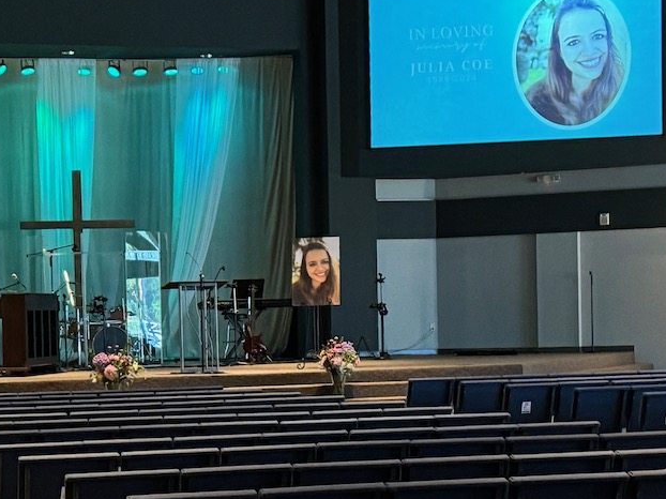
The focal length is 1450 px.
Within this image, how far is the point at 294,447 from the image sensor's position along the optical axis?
19.3ft

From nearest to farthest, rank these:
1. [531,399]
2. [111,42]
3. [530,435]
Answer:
1. [530,435]
2. [531,399]
3. [111,42]

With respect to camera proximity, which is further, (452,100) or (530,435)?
(452,100)

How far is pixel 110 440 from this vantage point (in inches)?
260

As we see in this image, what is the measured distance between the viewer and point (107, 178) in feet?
67.2

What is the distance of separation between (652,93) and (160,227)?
6775mm

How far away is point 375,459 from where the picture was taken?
577cm

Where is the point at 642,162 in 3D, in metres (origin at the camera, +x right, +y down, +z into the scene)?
(3.87, -1.08, 19.01)

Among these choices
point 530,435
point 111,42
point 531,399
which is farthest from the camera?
point 111,42

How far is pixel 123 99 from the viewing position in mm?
20663

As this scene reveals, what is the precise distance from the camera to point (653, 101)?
19.0 metres

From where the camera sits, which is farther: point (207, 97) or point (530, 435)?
point (207, 97)

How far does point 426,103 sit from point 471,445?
13157mm

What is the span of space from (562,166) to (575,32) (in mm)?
1691

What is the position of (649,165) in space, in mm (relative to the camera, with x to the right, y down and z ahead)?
(4038, -1061, 19442)

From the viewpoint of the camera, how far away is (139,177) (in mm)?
20582

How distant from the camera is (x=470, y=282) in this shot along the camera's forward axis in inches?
801

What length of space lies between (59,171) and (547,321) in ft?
23.0

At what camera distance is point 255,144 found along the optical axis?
20401 millimetres

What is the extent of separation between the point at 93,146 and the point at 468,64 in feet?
17.4

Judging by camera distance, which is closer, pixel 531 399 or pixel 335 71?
pixel 531 399

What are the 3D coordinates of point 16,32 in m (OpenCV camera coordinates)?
(-3.97, -2.74, 18.14)

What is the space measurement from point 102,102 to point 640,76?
726 centimetres
